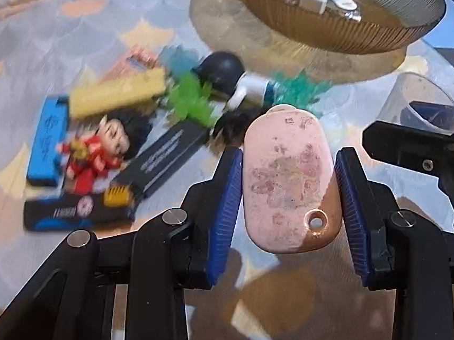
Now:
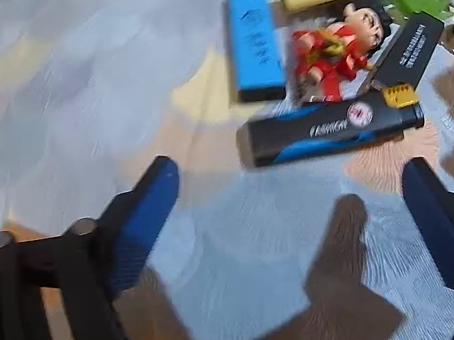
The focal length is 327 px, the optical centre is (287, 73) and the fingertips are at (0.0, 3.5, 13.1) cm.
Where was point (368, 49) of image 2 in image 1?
[113, 154]
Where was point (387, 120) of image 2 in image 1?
[103, 214]
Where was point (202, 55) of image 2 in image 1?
[18, 148]
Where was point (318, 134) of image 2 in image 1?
[57, 216]
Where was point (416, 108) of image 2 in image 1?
[126, 208]
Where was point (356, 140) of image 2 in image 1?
[81, 225]
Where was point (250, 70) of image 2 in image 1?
[35, 163]
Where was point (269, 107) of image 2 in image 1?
[46, 192]
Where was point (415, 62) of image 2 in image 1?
[155, 166]
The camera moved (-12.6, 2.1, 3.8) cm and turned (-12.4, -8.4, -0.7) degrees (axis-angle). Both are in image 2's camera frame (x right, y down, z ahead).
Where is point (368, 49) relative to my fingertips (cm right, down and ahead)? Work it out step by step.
Same point in image 1: (113, 154)
Lens distortion: too large to triangulate
Estimated depth ≈ 16.9 cm
Right of the camera = (x - centre x) * depth / focal length = (368 - 287) * 16.9 / 327 = 4.2 cm
Down from the camera = (y - centre y) * depth / focal length = (49 - 73) * 16.9 / 327 = -1.2 cm
Offset = (right, down, depth) - fingertips = (4.2, -1.2, 16.9) - (0.0, 3.5, 13.1) = (4.2, -4.7, 3.8) cm
Between the fingers? no
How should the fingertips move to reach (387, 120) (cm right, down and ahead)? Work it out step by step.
Same point in image 1: (103, 214)
Lens distortion: too large to triangulate
Estimated depth ≈ 14.0 cm
Right of the camera ≈ 4.5 cm
Down from the camera ≈ 2.1 cm
Offset = (right, down, depth) - fingertips = (4.5, 2.1, 14.0) - (0.0, 3.5, 13.1) = (4.5, -1.4, 0.9) cm
Between the fingers? maybe
